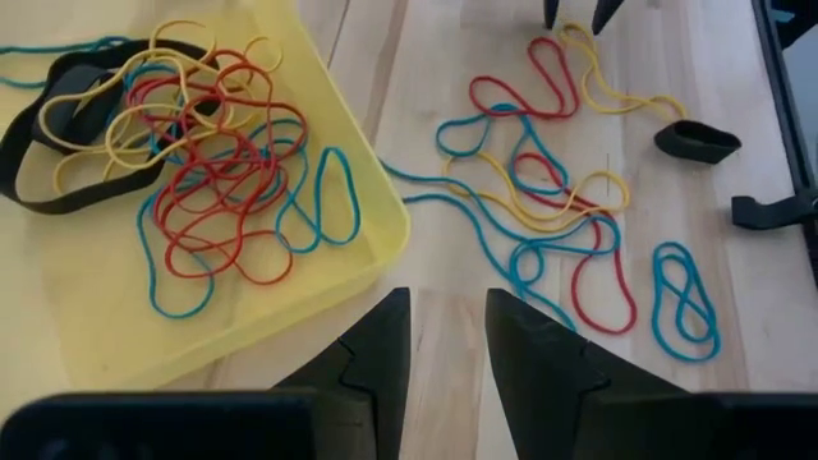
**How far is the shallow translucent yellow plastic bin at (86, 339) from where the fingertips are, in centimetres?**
20.4 centimetres

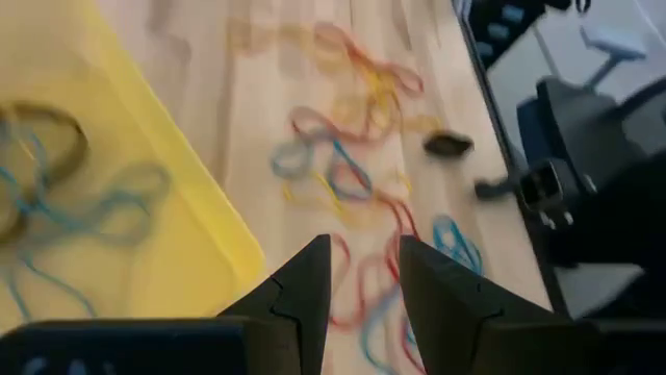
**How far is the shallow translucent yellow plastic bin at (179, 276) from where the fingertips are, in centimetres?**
18.1 centimetres

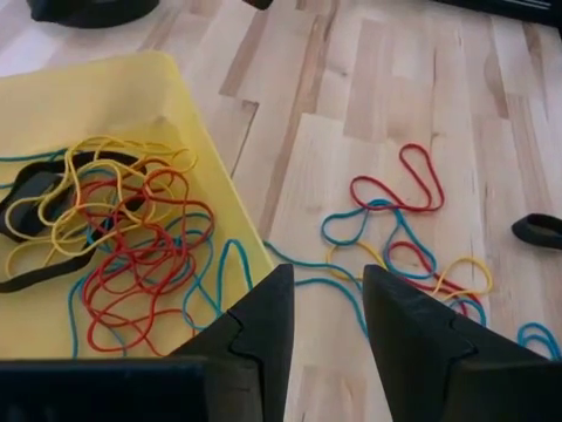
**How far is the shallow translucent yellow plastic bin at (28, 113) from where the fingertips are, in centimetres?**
31.6 centimetres

